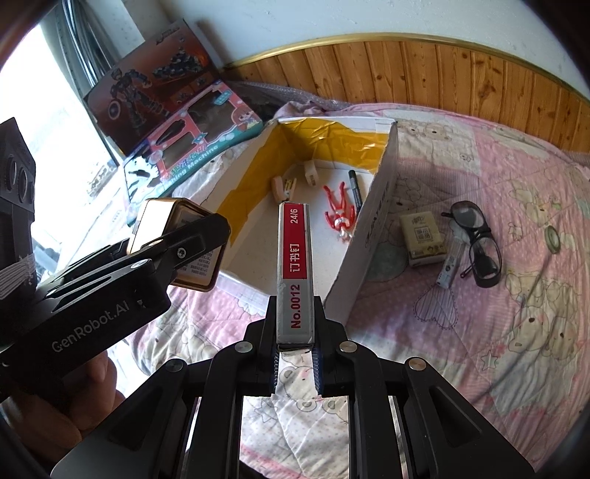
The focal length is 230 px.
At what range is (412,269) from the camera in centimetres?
27.8

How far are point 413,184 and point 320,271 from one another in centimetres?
23.2

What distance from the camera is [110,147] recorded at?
68.5 centimetres

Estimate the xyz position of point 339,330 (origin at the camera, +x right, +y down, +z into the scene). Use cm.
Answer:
(2.0, 3.6, 9.0)

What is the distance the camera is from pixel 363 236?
0.216 meters

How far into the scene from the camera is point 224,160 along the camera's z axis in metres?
0.533

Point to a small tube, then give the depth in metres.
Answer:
(451, 267), 0.249 metres

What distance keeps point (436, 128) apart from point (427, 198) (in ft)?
0.855

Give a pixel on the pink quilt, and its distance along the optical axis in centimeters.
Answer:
(479, 313), 20.6 centimeters

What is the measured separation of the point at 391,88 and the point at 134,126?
82.6 centimetres

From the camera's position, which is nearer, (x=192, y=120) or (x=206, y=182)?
(x=206, y=182)

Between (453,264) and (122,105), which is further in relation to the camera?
(122,105)

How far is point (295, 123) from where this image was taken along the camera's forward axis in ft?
1.243

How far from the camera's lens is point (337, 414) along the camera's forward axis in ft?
0.670

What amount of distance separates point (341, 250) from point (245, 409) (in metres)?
0.264

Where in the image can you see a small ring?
(552, 238)

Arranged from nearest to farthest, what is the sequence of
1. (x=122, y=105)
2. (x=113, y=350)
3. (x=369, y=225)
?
(x=369, y=225) < (x=113, y=350) < (x=122, y=105)

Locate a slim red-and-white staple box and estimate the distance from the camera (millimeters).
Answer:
[294, 273], 94 millimeters

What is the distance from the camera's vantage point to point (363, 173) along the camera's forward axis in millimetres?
404

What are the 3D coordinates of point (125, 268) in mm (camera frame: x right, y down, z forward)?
(-57, 8, 63)

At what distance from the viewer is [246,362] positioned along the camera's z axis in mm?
73

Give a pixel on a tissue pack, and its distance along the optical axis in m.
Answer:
[422,240], 0.268 m
